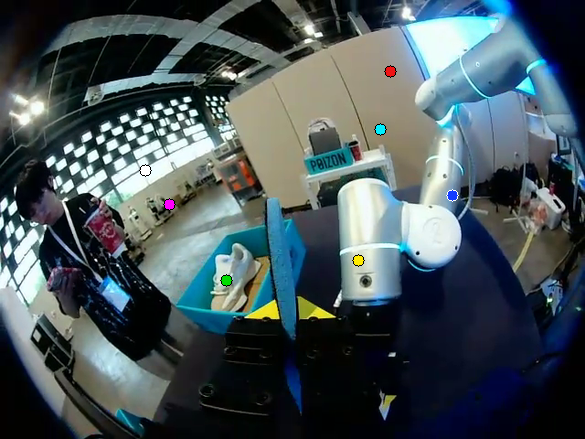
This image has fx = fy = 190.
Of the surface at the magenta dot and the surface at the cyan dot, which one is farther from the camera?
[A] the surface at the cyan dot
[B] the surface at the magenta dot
B
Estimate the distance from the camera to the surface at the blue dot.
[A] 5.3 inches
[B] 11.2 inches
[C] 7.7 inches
B
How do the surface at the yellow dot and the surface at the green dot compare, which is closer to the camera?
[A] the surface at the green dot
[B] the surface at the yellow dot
B
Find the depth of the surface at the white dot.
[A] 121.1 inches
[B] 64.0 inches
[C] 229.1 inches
C
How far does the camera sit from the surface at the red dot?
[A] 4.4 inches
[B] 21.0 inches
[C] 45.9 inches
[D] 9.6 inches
C
